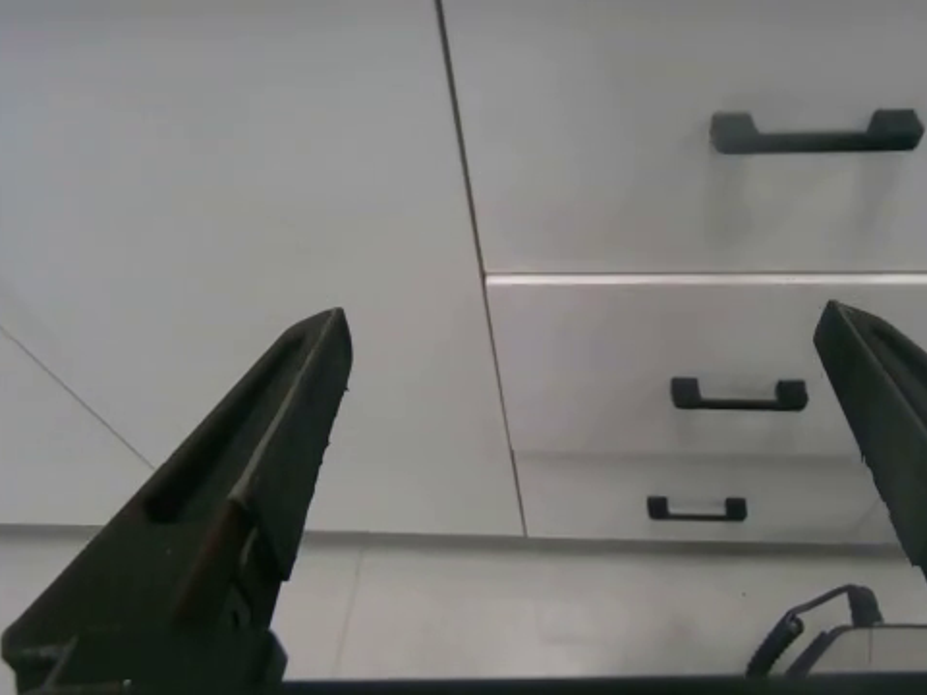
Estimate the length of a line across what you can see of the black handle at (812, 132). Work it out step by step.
Actual size: about 11.0 cm
Edges: (711, 133), (923, 131)
Apparent size = sqrt((923 - 711)^2 + (133 - 131)^2) = 212 px
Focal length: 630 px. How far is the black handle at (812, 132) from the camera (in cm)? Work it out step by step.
Distance from the camera = focal length * actual size / apparent size = 630 * 11.0 / 212 = 32.7 cm
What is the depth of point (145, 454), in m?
0.642
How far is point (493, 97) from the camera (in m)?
0.336
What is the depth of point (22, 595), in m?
0.831
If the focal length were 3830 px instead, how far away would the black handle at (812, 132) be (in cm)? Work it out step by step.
Distance from the camera = focal length * actual size / apparent size = 3830 * 11.0 / 212 = 198.7 cm
